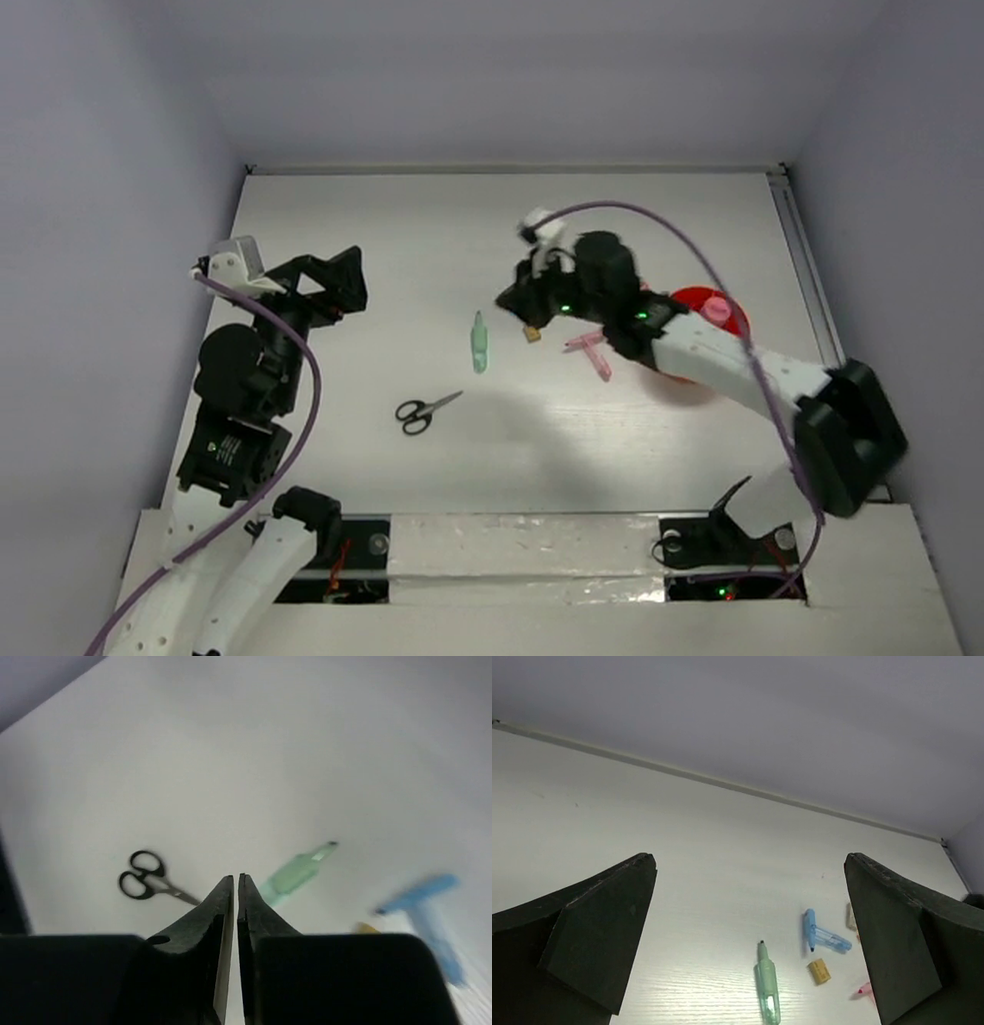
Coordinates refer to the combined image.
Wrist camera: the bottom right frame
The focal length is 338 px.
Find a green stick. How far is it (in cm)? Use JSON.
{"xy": [767, 989], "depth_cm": 45.9}
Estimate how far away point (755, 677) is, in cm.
61.3
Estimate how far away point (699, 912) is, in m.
0.51
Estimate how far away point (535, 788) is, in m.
0.53
